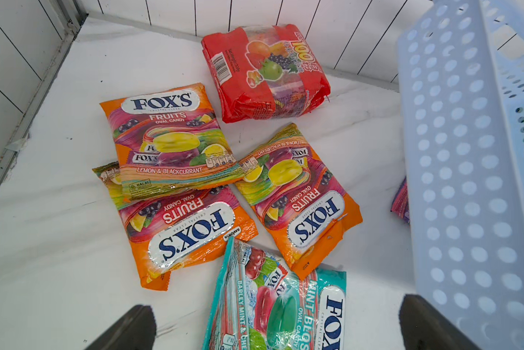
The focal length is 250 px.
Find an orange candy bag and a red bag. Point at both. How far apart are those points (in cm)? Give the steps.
Orange candy bag: at (303, 206), depth ≈ 31.8 cm
Red bag: at (271, 82), depth ≈ 34.2 cm
Gap across the image ≈ 16.2 cm
Depth gap = 34.2 − 31.8 = 2.4 cm
Distance = √(gap across the image² + depth gap²) = √(16.2² + 2.4²) = 16.4 cm
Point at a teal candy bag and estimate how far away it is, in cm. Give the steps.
Pixel: (273, 339)
Edges: (211, 309), (342, 342)
Size in pixels = √((342 − 211)² + (342 − 309)²) = 135 px
True size ≈ 15.7 cm
Depth = focal length × true size / size in pixels = 250 × 15.7 / 135 = 29.1 cm
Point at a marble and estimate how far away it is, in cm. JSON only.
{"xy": [43, 284], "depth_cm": 25.2}
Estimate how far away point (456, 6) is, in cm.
20.5
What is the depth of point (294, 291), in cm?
29.7
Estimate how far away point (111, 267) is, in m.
0.27
